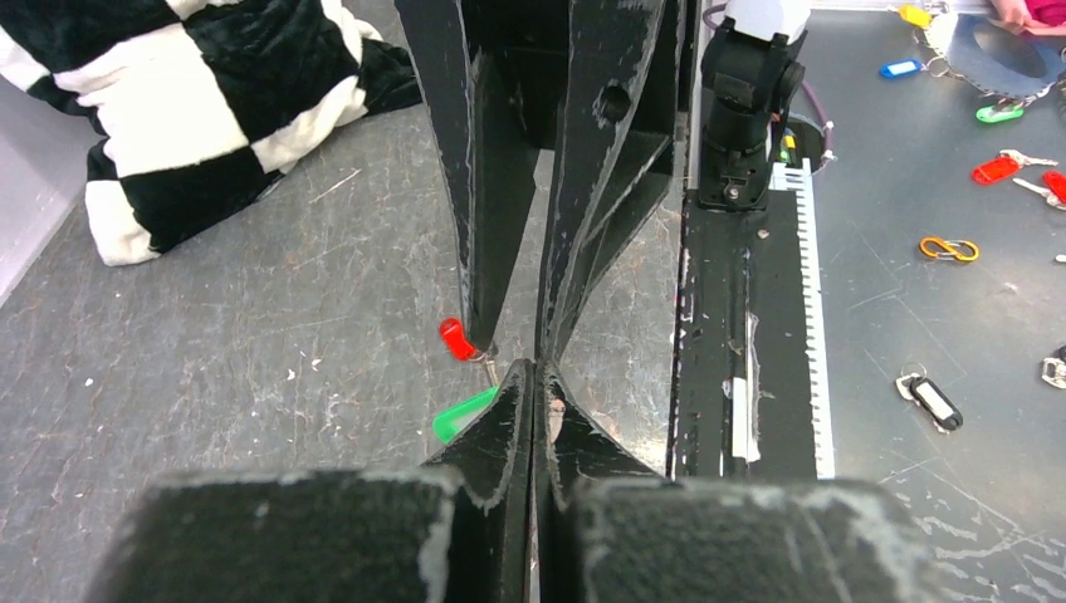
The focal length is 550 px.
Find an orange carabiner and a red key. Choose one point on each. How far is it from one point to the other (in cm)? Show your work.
Orange carabiner: at (953, 250), depth ≈ 51.7 cm
Red key: at (1001, 168), depth ≈ 55.9 cm
Difference in the image plane ≈ 12.1 cm
Depth difference = 55.9 - 51.7 = 4.2 cm
Straight-line distance = sqrt(difference in the image plane^2 + depth difference^2) = sqrt(12.1^2 + 4.2^2) = 12.8 cm
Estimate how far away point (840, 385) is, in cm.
46.4
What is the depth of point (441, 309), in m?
0.53
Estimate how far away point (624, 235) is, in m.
0.18
